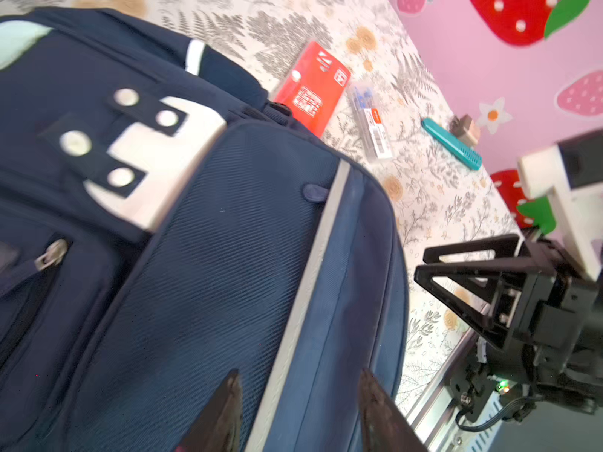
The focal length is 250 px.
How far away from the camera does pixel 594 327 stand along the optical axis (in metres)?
0.157

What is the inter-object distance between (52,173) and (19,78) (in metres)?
0.069

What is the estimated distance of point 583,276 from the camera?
0.161 m

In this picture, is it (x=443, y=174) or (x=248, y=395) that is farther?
(x=443, y=174)

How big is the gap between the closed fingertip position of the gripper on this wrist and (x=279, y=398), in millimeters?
75

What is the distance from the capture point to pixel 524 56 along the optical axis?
0.444m

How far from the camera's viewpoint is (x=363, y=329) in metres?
0.180

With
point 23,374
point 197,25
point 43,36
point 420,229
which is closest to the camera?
point 23,374

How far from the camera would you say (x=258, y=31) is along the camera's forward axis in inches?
14.70

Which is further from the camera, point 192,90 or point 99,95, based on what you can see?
point 192,90

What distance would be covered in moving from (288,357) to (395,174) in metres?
0.336

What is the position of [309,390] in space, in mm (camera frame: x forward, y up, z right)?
(163, -102, 6)

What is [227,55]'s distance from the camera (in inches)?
13.56

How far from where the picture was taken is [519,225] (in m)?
0.549

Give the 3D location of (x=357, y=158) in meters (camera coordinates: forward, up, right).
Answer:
(0.391, 0.096, 0.086)

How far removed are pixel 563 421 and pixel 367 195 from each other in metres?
0.558

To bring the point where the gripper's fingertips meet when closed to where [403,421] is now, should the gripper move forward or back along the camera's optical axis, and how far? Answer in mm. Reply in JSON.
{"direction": "back", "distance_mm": 26}

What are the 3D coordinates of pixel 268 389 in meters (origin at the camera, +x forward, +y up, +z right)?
(0.150, -0.093, -0.020)

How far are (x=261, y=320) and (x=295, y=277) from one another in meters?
0.038

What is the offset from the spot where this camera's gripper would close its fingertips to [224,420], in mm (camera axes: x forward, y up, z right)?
(-23, 4, -21)

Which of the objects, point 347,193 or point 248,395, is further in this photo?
point 347,193

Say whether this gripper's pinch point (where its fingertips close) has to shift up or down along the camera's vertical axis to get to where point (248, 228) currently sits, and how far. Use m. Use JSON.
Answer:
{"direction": "up", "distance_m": 0.052}

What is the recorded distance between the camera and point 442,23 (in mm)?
513

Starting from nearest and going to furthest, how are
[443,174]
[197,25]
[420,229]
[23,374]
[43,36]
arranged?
[23,374] < [43,36] < [197,25] < [420,229] < [443,174]

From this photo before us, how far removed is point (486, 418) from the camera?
0.360 m

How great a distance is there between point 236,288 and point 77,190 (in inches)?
4.81
